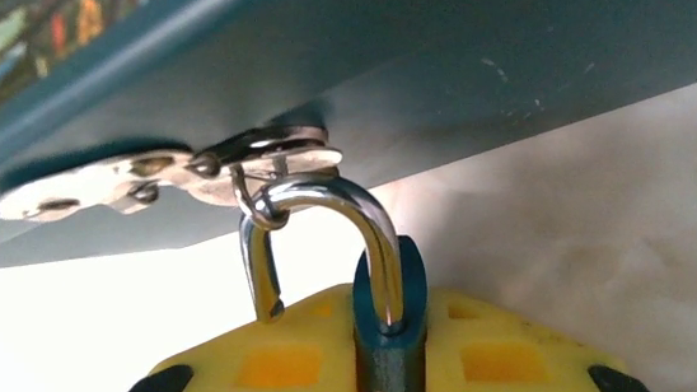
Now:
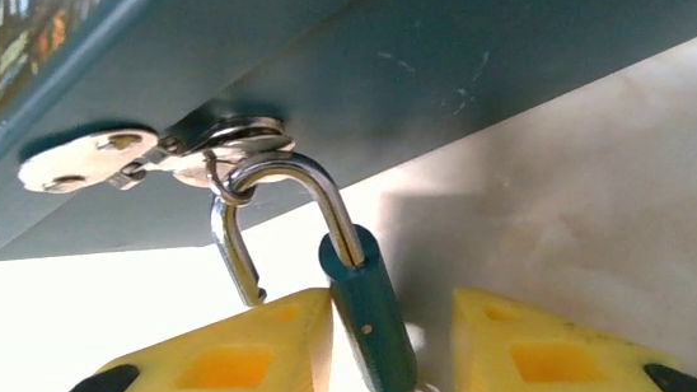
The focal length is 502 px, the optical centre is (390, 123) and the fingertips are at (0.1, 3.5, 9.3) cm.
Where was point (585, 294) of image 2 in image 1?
[676, 332]
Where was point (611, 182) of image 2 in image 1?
out of view
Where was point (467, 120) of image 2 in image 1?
[539, 128]
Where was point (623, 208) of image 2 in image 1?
out of view
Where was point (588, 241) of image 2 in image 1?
[680, 270]
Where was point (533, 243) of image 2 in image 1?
[611, 270]
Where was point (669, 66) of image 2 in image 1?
out of view
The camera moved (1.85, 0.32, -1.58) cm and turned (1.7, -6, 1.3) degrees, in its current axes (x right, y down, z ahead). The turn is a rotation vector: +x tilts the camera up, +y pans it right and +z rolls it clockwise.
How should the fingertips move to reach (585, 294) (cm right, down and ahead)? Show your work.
In image 1: (676, 332)
Lens distortion: small
Corrected for the turn = (676, 332) rotated by (-1.7, 6, -1.3) degrees = (760, 358)
Shift in x = 760 - 585 = 175 px
Pixels from centre = 760 - 390 = 370 px
Depth = (focal length * move right - pixels from centre * move ahead) / shift = (502 * 1.85 - 370 * (-1.58)) / 175 = (928.7 - (-584.6)) / 175 = 1513.3 / 175 = 8.6 cm
Right of the camera = (x - centre x) * depth / focal length = (585 - 390) * 8.6 / 502 = 3.3 cm
Down from the camera = (y - centre y) * depth / focal length = (294 - 123) * 8.6 / 502 = 2.9 cm
From the fingertips = (right, down, depth) - fingertips = (3.3, 2.9, 8.6) - (0.1, 3.5, 9.3) = (3.2, -0.6, -0.7) cm
Would closing now pinch that exact spot? maybe
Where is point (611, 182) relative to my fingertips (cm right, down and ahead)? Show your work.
In image 1: out of view, so can't triangulate
Depth ≈ 8.6 cm
Right of the camera = (x - centre x) * depth / focal length = (611 - 390) * 8.6 / 502 = 3.8 cm
Down from the camera = (y - centre y) * depth / focal length = (182 - 123) * 8.6 / 502 = 1.0 cm
From the fingertips = (right, down, depth) - fingertips = (3.8, 1.0, 8.6) - (0.1, 3.5, 9.3) = (3.7, -2.5, -0.7) cm
Would closing now pinch that exact spot? no
